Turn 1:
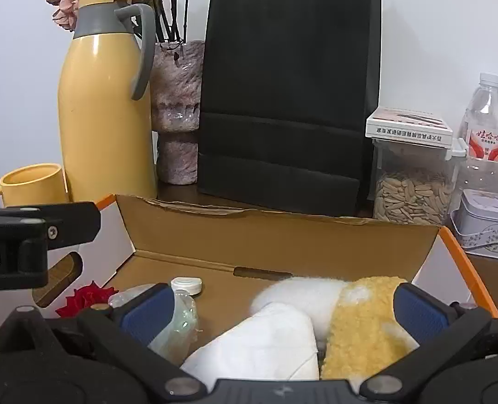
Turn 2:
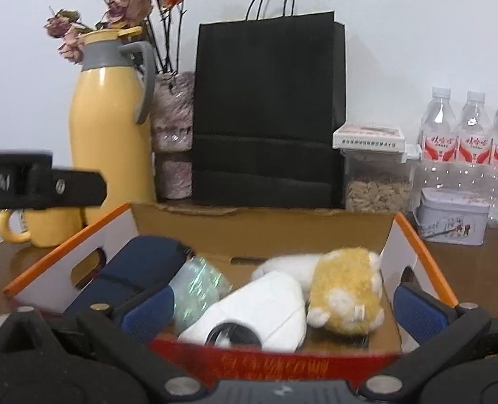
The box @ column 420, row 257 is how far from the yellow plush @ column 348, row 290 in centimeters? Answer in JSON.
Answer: {"estimate_cm": 8.5}
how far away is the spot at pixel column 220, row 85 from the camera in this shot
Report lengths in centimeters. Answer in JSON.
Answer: {"estimate_cm": 55.4}
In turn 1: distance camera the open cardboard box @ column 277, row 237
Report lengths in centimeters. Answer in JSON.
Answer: {"estimate_cm": 31.2}
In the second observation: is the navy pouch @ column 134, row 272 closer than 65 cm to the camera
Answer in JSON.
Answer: {"estimate": true}
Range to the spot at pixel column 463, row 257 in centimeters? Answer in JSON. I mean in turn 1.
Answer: {"estimate_cm": 21.7}
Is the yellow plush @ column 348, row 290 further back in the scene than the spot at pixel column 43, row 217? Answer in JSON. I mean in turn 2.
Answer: {"estimate": false}
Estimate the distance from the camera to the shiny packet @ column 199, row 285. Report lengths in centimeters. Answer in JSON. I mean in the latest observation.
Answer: {"estimate_cm": 27.3}
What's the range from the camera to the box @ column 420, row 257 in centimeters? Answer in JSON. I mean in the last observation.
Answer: {"estimate_cm": 26.8}
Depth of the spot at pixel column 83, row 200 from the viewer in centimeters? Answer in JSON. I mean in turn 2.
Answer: {"estimate_cm": 14.7}
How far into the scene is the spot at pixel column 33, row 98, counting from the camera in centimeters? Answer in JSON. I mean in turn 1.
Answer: {"estimate_cm": 93.3}
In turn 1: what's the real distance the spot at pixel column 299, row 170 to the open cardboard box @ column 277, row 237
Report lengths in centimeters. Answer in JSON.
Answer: {"estimate_cm": 16.8}
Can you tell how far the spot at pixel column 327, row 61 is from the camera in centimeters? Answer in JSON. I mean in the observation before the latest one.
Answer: {"estimate_cm": 39.6}
